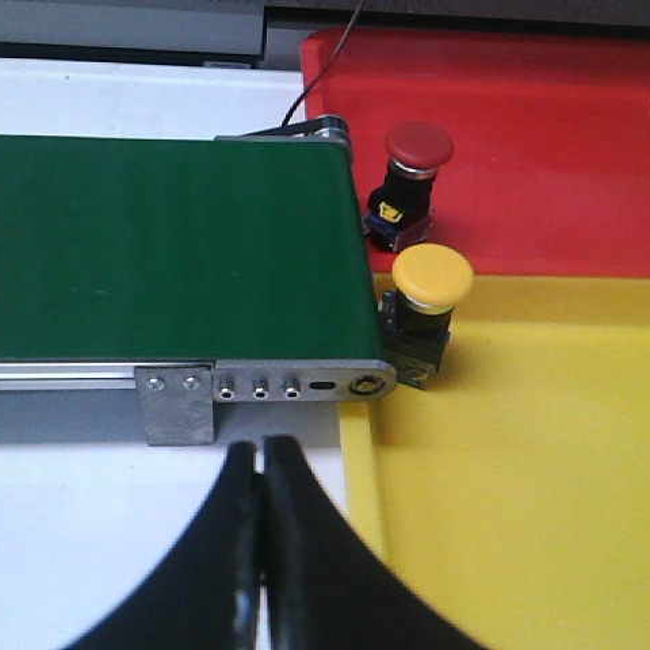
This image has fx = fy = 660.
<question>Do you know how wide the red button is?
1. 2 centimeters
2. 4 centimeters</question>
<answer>2. 4 centimeters</answer>
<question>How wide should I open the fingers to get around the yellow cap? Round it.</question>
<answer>4 centimeters</answer>
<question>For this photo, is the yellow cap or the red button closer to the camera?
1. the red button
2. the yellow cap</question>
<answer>2. the yellow cap</answer>
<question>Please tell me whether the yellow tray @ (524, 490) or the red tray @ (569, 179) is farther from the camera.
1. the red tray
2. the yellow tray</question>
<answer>1. the red tray</answer>
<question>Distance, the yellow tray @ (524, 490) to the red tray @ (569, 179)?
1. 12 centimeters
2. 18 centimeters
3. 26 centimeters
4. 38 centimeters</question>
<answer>3. 26 centimeters</answer>
